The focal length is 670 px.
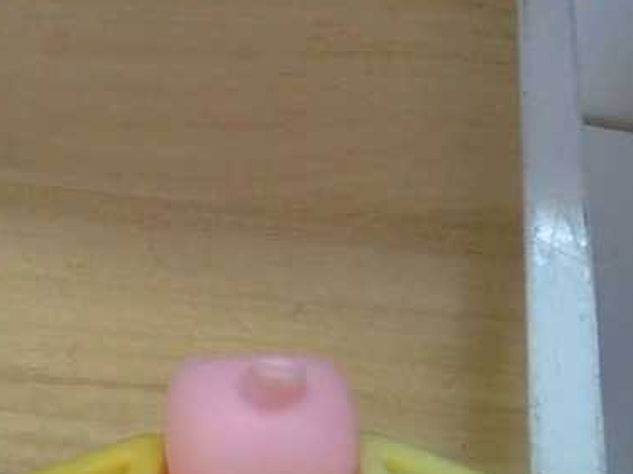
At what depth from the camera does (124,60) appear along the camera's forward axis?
17.0 centimetres

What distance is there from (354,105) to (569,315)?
7.3cm

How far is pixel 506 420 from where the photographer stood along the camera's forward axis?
13.7 centimetres

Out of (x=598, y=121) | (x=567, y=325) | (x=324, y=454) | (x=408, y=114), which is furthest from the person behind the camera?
(x=598, y=121)

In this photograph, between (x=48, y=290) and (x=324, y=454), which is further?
(x=48, y=290)

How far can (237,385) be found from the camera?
8.3 cm

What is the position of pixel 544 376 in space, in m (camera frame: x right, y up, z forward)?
(0.039, -0.024, 0.119)

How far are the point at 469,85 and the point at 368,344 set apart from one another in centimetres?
7.2

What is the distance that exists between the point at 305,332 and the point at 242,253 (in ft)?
0.07

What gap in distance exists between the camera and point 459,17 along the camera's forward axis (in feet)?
0.59

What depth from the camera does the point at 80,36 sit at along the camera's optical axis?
172 millimetres

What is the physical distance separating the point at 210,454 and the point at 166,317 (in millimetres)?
69

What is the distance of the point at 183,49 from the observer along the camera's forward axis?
0.563ft

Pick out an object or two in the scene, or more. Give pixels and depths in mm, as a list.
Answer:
- white rail (549, 159): 134 mm
- top board (102, 126): 161 mm

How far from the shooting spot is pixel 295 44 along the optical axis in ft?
0.57

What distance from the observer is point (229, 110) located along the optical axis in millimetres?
165

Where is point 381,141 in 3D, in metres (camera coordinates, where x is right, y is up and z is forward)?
(0.015, 0.023, 0.162)

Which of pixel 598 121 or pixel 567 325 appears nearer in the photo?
pixel 567 325
